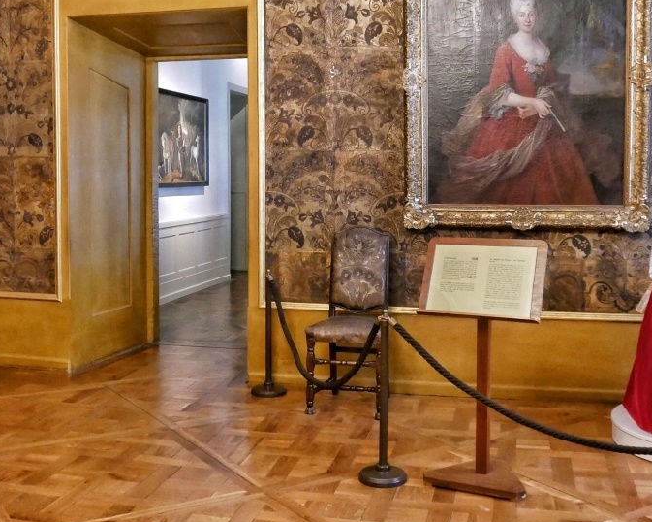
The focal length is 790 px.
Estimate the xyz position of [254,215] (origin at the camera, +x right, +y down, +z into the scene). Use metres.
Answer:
(-0.52, -0.33, 5.71)

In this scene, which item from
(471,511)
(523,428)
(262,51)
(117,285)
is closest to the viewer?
(471,511)

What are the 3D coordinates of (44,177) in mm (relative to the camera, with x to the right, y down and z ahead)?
(-2172, -649, 6118)

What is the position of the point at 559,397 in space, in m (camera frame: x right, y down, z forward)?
(1.58, 0.92, 5.33)

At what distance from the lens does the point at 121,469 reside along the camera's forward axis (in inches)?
162

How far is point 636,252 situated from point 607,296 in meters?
0.34

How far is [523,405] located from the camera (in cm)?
527

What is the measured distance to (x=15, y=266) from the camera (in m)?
6.28

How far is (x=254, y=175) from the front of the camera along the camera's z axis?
5.70m

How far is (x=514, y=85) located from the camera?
5.15 m

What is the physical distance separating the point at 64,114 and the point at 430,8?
2.87 m

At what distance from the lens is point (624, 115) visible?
16.5ft

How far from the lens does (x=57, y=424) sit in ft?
16.1

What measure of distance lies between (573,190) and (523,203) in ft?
1.08

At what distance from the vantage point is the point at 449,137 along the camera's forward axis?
529cm

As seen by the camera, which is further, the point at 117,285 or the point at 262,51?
the point at 117,285

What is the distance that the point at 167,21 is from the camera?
6.05 m

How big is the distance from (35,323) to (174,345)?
4.42 feet

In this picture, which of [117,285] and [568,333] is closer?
[568,333]

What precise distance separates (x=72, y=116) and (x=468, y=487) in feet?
13.5

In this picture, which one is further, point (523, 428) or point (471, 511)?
point (523, 428)

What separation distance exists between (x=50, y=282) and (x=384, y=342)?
3373 mm

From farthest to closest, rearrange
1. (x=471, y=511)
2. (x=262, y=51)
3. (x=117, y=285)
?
(x=117, y=285) > (x=262, y=51) > (x=471, y=511)
